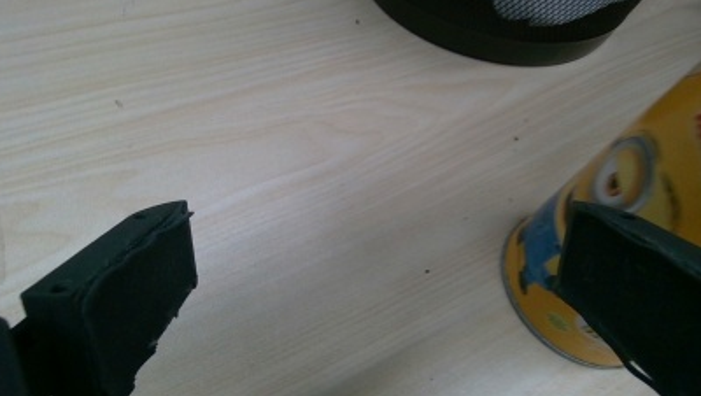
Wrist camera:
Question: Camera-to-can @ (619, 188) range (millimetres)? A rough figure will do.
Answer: 106 mm

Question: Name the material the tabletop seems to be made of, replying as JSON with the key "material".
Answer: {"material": "wood or wood laminate"}

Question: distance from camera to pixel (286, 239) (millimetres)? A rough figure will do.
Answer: 165 mm

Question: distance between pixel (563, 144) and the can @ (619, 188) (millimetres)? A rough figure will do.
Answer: 118 mm

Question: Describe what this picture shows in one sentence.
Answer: Two dark gripper fingers reach over a pale wood-grain surface, with a yellow cartoon-decorated can by the right finger and part of a round black object with mesh at the top.

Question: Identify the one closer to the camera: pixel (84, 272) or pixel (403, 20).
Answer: pixel (84, 272)

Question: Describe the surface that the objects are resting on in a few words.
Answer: A pale wood-grain tabletop

